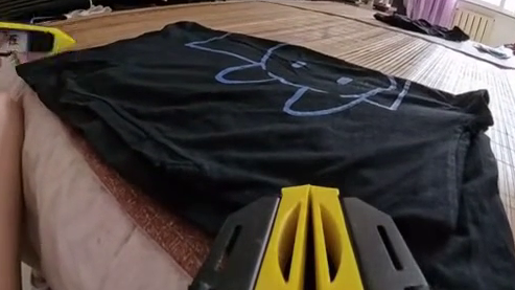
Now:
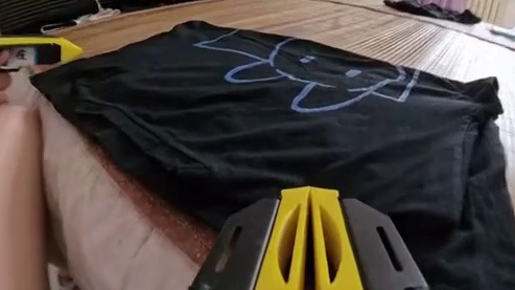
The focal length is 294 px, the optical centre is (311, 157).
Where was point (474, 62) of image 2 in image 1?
[463, 76]
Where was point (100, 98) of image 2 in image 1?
[87, 91]
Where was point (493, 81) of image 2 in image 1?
[484, 93]
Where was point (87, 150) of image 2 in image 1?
[69, 142]
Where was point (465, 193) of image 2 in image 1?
[460, 199]
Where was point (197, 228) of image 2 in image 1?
[184, 229]
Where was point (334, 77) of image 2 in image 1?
[326, 84]
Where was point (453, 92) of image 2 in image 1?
[444, 103]
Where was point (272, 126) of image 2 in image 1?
[263, 127]
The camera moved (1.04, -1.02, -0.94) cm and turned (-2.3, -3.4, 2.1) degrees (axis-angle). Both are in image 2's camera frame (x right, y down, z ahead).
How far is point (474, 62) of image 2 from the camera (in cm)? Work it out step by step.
Same point in image 1: (463, 76)
Lens distortion: too large to triangulate
Depth by eye: about 77.6 cm
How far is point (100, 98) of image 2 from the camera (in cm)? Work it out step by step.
Same point in image 1: (87, 91)
Lens distortion: too large to triangulate
Depth by eye: about 36.5 cm
